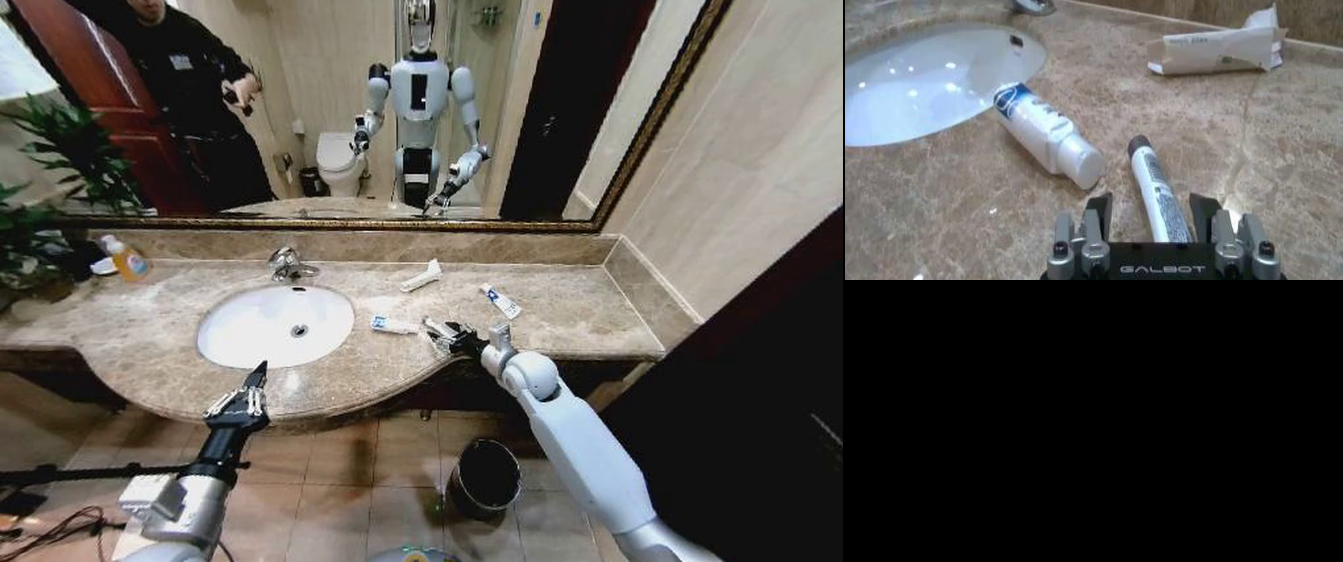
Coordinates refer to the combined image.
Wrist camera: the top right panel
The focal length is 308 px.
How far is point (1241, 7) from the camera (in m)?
0.43
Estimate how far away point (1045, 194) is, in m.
0.26
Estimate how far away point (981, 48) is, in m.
0.63
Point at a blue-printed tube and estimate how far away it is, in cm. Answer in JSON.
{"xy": [1045, 134], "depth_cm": 26.4}
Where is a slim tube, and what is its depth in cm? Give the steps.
Location: (1156, 189)
Endpoints: (1142, 197), (1170, 186)
Apparent size = √((1170 - 1142)² + (197 - 186)²) = 30 px
True size ≈ 2.2 cm
Depth = focal length · true size / apparent size = 308 · 2.2 / 30 = 22.6 cm
